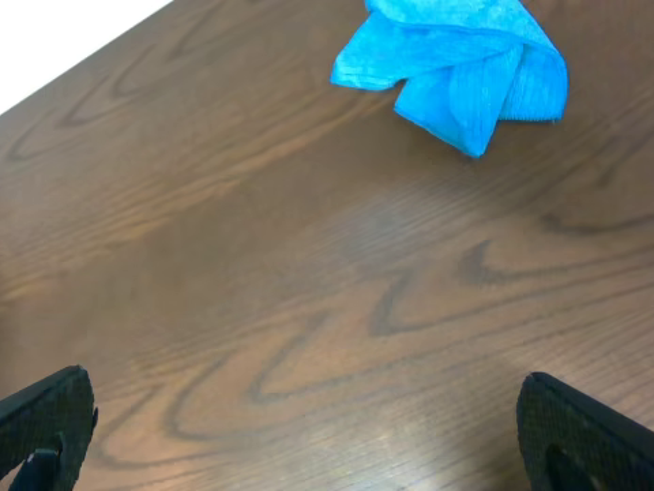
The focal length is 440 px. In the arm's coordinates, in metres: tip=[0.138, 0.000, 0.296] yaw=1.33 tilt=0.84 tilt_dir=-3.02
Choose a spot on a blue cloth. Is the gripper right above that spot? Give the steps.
Blue cloth: pixel (470, 49)
Spot straight below the gripper: (440, 401)
Gap right in the image ≈ 0.061 m
Gap up in the image ≈ 0.316 m
Image right, in the arm's axes = (cos(yaw), sin(yaw)) = (cos(1.33), sin(1.33)) = (0.238, 0.971)
Image up, in the arm's axes = (-sin(yaw), cos(yaw)) = (-0.971, 0.238)
Move = gap right × image right + gap up × image up = 0.061 × (0.238, 0.971) + 0.316 × (-0.971, 0.238) = (-0.292, 0.134) m
Goal = tip + move = (0.138, 0.000) + (-0.292, 0.134) = (-0.154, 0.134) m
Distance to move = √((-0.292)² + 0.134²) = 0.321 m
Lined up (within 0.02 m)? 0.321 ≥ 0.02, so no
